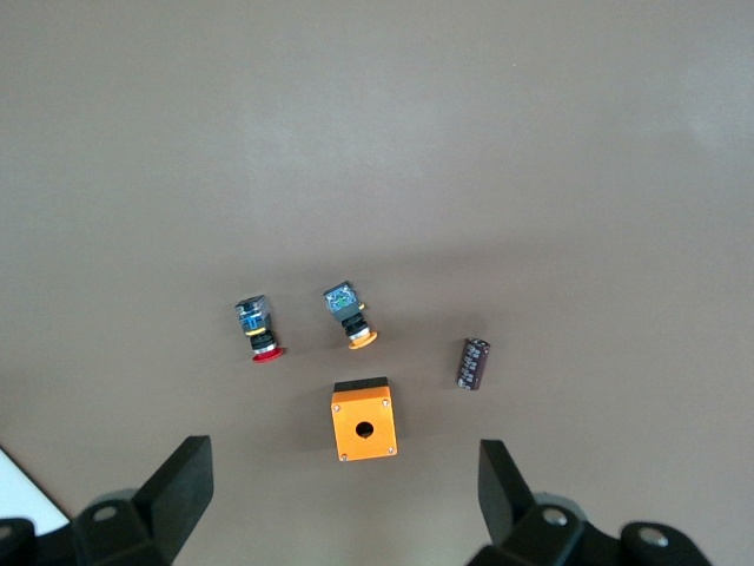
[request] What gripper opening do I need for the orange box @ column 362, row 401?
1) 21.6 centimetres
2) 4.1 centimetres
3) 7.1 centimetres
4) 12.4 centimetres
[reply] 3) 7.1 centimetres
